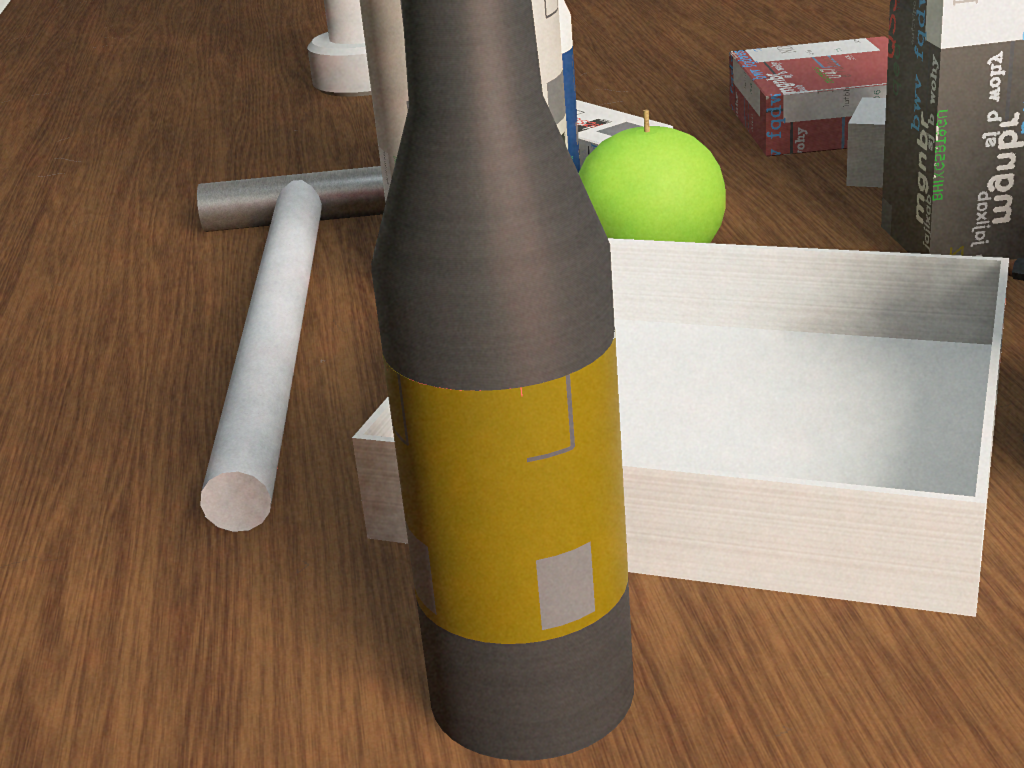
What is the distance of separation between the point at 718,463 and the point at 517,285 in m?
0.210

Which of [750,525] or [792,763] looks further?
[750,525]

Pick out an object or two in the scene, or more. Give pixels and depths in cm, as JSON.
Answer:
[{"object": "hammer", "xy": [270, 323], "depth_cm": 60.7}]

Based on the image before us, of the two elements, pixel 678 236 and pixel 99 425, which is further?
pixel 678 236

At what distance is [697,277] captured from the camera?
613 millimetres

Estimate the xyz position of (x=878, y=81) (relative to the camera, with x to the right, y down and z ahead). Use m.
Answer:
(0.212, -0.175, 0.818)

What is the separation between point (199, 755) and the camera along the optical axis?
0.402 metres

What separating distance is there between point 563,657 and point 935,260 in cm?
28.3

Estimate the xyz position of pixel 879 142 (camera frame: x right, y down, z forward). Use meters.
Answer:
(0.197, -0.129, 0.756)

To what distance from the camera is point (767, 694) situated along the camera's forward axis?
1.330 feet

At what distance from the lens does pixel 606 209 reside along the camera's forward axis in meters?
0.656

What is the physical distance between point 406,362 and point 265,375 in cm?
23.2

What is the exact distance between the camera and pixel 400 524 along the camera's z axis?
0.488 meters

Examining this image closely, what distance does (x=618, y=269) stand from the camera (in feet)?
2.048

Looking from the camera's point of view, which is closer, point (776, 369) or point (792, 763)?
point (792, 763)

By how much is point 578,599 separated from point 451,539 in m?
0.038

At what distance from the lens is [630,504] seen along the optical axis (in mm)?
453

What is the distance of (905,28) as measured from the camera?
2.129 ft
